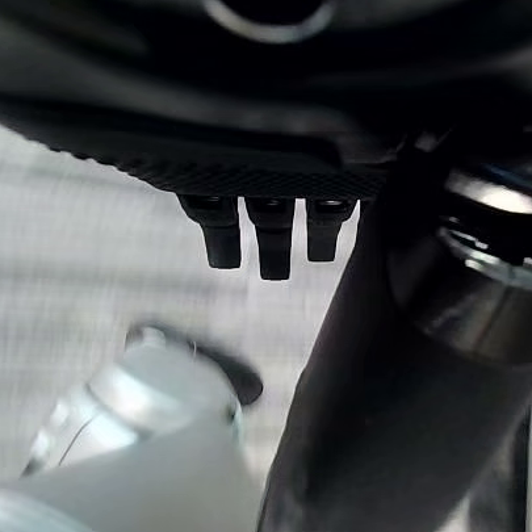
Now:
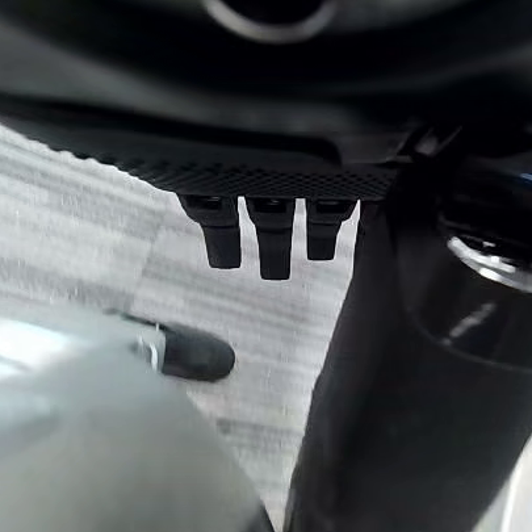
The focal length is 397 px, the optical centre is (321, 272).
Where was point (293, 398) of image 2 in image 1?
hidden
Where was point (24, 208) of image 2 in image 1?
[85, 264]
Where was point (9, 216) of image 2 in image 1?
[73, 274]
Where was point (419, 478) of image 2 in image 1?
on the gripper
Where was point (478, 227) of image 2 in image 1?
on the gripper
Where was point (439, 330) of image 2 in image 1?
on the gripper
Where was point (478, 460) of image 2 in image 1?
on the gripper
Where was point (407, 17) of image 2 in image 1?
on the gripper
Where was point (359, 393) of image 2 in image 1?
on the gripper
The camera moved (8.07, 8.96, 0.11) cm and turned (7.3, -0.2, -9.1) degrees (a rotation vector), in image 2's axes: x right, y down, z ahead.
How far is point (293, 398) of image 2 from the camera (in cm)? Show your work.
Same point in image 1: hidden, so can't triangulate
Estimated depth: about 58.7 cm
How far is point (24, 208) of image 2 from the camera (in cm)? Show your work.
Same point in image 1: (85, 264)
Lens distortion: small
With the camera's turn undone = (85, 264) rotated by (-7.3, 0.2, 9.1) degrees = (87, 277)
Disparity in y = 277 - 208 = 69 px
Pixels from centre = 277 - 272 = 5 px
Depth = (focal length * move down - pixels from centre * move ahead) / disparity = (397 * 8.96 - 5 * 0.11) / 69 = (3557.12 - 0.55) / 69 = 3556.57 / 69 = 51.5 cm
